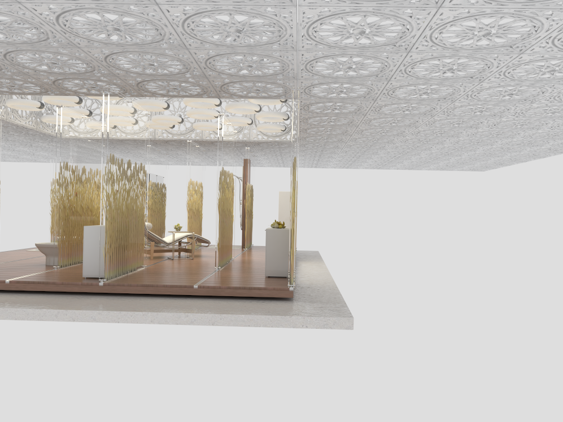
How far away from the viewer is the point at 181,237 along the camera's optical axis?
10253 mm

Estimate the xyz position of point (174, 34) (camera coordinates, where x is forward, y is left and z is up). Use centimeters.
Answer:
(517, 110, 182)

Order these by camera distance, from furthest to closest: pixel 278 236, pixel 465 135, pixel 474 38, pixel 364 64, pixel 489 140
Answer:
pixel 489 140 → pixel 465 135 → pixel 278 236 → pixel 364 64 → pixel 474 38

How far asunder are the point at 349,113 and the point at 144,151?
365 cm

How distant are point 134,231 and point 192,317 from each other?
2.69 metres

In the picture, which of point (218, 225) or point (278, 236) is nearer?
point (278, 236)

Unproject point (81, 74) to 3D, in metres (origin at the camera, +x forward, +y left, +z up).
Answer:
(6.84, 2.72, 1.86)

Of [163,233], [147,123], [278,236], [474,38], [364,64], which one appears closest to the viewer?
[474,38]

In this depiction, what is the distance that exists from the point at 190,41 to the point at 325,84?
229cm

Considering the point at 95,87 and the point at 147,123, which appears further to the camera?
the point at 147,123

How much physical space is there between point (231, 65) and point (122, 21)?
167 cm

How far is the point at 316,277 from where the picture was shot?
8.86 metres

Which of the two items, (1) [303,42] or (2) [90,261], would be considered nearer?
(1) [303,42]

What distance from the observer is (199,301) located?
6303 millimetres

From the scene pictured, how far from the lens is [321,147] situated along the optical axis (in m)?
13.8

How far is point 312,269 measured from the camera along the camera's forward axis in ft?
33.1

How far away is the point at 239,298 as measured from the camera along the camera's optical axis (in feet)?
21.5

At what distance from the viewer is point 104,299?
6.32 m

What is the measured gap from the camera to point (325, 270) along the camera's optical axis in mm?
10031

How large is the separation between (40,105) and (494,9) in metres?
8.92

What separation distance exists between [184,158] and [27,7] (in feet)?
43.1

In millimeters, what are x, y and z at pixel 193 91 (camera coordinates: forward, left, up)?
(7615, 1328, 1820)

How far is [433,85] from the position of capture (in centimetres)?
696
